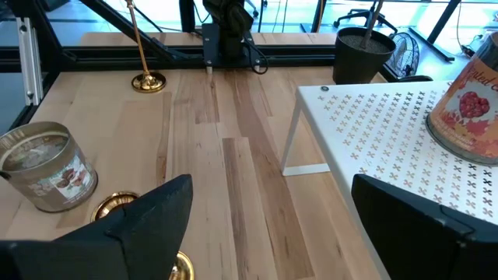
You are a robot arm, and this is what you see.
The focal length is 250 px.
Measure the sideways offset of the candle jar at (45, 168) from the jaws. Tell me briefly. It comes to 23.6 centimeters left.
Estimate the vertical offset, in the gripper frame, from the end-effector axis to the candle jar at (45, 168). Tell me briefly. You'd move 6.7 centimeters down.
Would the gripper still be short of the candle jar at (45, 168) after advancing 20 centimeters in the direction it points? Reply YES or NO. NO
